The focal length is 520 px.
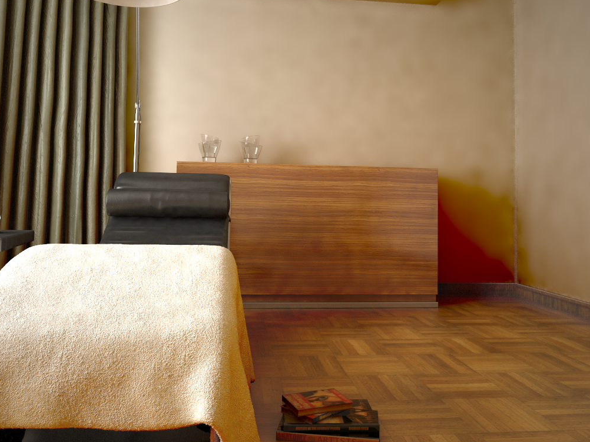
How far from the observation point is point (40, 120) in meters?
2.97

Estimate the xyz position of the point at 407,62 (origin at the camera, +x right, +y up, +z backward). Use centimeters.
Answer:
(84, 118, -378)

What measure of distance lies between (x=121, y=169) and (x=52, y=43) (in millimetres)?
853

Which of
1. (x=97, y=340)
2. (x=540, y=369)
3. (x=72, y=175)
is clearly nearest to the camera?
(x=97, y=340)

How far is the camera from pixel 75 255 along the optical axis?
144 centimetres

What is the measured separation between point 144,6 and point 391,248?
82.5 inches

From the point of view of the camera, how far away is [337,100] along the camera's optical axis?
3.73 m

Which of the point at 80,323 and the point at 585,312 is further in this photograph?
the point at 585,312

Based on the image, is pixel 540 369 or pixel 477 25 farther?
pixel 477 25

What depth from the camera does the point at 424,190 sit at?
3.37m

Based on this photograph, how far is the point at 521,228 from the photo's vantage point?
385cm

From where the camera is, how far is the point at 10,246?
177cm

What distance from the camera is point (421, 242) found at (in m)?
3.38

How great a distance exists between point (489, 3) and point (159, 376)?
3808mm

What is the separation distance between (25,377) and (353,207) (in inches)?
96.3

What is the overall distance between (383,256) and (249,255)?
85cm

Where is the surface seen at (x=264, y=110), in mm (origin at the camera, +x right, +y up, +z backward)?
(-221, 787, -3666)

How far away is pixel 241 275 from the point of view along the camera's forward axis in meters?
3.25

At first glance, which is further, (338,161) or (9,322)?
(338,161)

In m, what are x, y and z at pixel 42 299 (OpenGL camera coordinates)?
(-0.59, -0.18, -1.23)

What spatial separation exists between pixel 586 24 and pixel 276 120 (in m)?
2.06

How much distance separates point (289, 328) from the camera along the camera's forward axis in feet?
9.11

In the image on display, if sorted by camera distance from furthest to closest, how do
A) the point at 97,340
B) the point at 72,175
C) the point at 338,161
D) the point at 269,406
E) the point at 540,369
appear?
the point at 338,161 → the point at 72,175 → the point at 540,369 → the point at 269,406 → the point at 97,340
